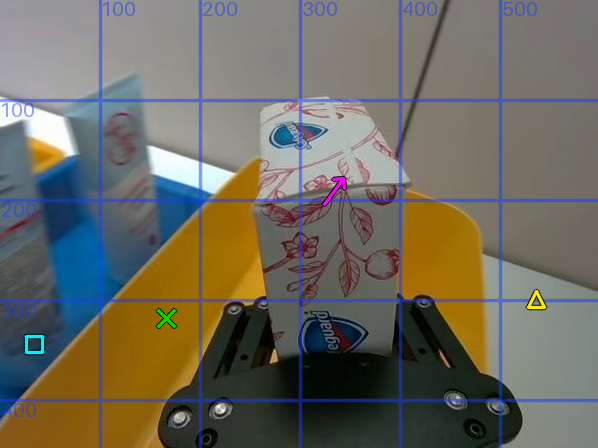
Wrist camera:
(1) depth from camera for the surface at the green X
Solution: The camera is 26.5 centimetres from the surface at the green X.
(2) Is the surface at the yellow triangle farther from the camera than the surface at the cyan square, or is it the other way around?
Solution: The surface at the yellow triangle is further away.
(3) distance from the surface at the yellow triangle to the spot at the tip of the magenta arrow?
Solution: Around 41.7 centimetres.
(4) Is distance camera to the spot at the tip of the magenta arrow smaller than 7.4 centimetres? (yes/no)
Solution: No
